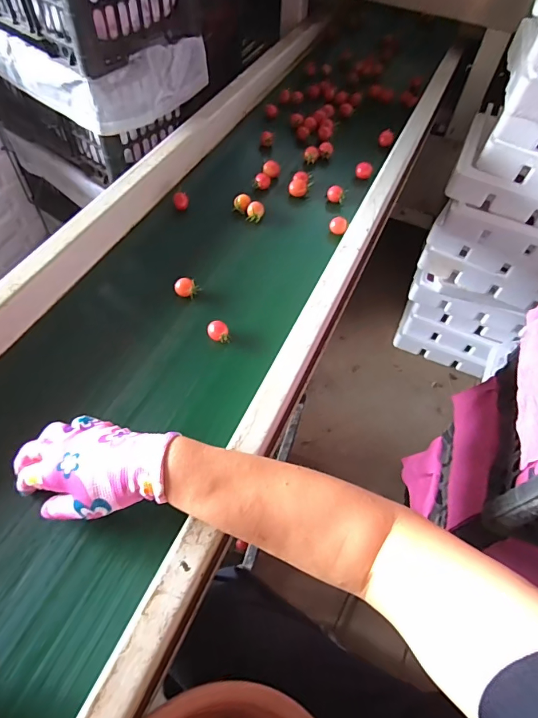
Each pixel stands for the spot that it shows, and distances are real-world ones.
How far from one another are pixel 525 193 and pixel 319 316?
1.956 ft

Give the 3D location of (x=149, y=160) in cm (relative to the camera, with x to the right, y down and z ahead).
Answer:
(-18.6, -30.8, 65.8)

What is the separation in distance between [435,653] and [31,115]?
1.09 m

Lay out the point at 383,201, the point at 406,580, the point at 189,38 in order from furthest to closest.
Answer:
1. the point at 189,38
2. the point at 383,201
3. the point at 406,580

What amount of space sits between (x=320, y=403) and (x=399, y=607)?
0.83m

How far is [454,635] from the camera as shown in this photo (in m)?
0.27

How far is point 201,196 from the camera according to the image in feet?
2.30

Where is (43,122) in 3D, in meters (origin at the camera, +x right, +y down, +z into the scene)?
(-0.458, -0.480, 0.864)

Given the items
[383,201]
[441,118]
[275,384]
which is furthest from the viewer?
[441,118]

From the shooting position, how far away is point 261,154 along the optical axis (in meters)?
0.80

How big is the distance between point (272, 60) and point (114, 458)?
885mm

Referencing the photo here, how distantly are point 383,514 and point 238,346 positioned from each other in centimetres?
27.3

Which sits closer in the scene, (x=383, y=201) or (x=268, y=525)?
(x=268, y=525)

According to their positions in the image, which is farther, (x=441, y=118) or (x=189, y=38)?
(x=441, y=118)

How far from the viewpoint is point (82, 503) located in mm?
358

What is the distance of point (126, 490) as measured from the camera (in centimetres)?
35.3

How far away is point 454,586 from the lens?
286 millimetres

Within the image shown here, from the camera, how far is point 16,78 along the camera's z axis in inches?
30.66

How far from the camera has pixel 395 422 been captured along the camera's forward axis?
1.12 m

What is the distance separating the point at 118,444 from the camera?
0.37m

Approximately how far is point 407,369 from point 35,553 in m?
1.02

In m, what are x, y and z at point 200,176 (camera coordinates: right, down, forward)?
(-0.118, -0.316, 0.735)

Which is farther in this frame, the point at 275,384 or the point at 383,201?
the point at 383,201
